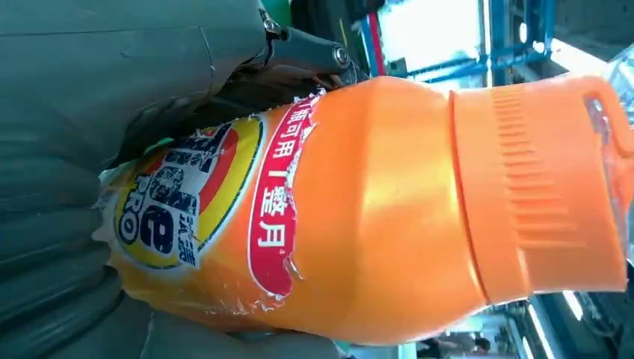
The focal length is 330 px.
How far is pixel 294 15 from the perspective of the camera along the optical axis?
0.856m

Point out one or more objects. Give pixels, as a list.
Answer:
- bottle (374, 209)
